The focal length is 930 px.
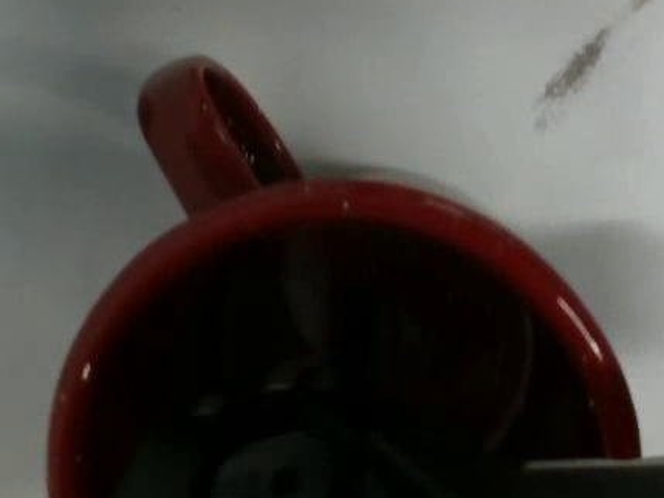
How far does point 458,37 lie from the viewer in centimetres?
23.3

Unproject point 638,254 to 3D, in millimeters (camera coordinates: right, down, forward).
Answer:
(80, 1, 240)

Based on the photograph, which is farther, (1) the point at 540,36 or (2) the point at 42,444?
(2) the point at 42,444

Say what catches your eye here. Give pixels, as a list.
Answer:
- red mug [350,212]

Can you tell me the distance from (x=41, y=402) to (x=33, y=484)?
0.077 feet

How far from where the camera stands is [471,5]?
231 mm

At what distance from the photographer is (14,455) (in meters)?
0.264

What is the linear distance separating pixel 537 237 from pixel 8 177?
0.453 ft

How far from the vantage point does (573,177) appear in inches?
9.34

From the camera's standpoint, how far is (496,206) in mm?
241

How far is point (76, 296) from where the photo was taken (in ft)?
0.835

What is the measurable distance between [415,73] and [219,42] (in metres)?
0.050

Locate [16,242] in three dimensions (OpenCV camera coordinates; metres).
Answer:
(-0.082, -0.002, 0.253)

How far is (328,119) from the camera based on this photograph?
0.786 ft

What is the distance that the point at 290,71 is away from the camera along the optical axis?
0.238 m

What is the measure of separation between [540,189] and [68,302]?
5.02 inches
